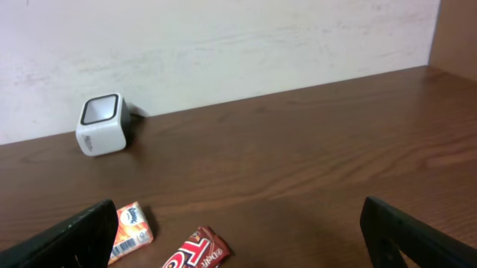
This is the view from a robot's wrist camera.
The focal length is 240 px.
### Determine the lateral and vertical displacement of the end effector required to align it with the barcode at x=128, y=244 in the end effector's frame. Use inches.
4.8 to the left / 6.1 down

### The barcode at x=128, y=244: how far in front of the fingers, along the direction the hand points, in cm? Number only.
12.0

